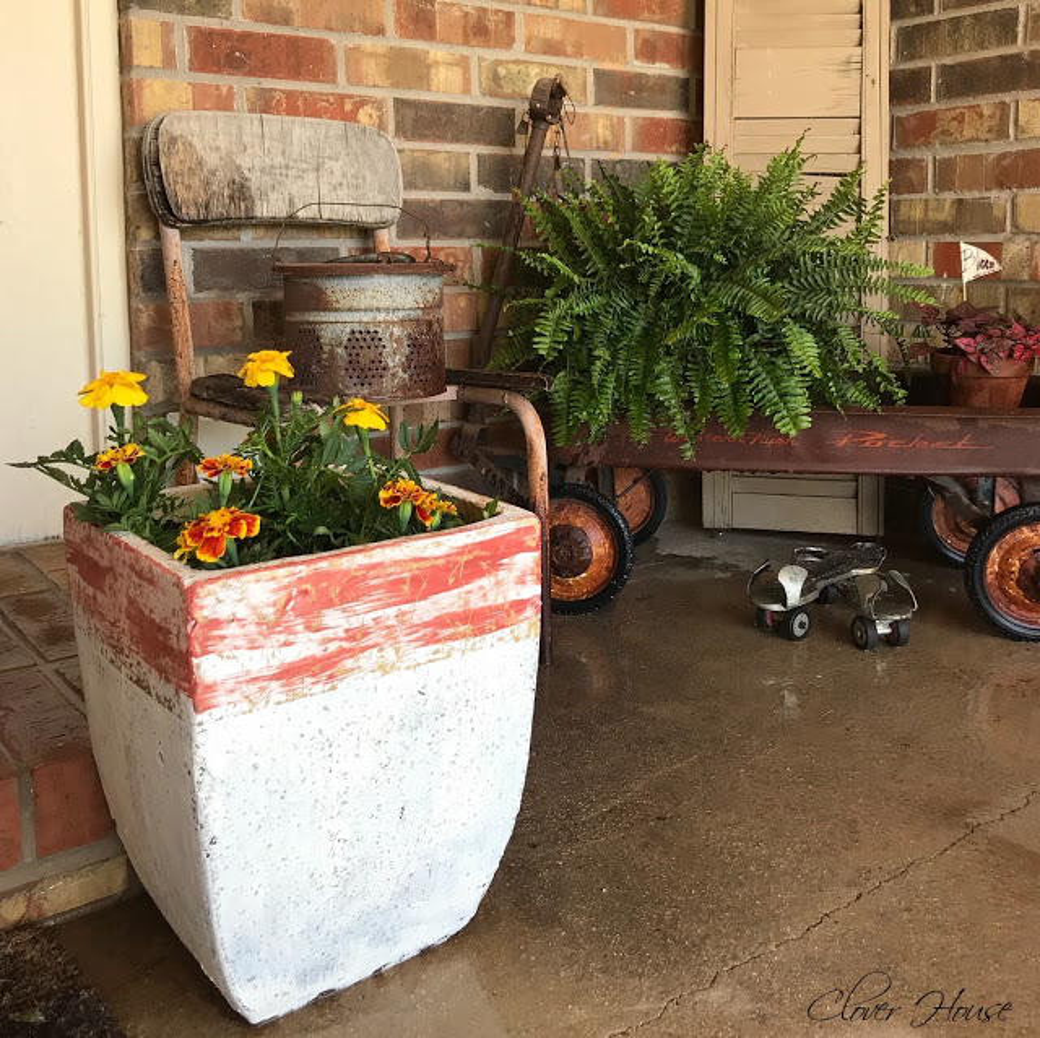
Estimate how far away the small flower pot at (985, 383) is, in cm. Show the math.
Edge pixels: (950, 383), (1027, 385)
Physical size ≈ 17.8 cm
Apparent size = √((1027 - 950)² + (385 - 383)²) = 77 px
Focal length ≈ 1190 px
Depth = focal length · physical size / apparent size = 1190 · 17.8 / 77 = 275.1 cm
